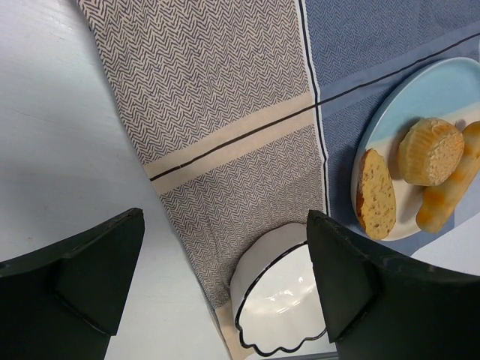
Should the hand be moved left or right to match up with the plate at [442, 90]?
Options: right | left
right
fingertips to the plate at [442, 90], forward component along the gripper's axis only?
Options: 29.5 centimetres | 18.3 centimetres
18.3 centimetres
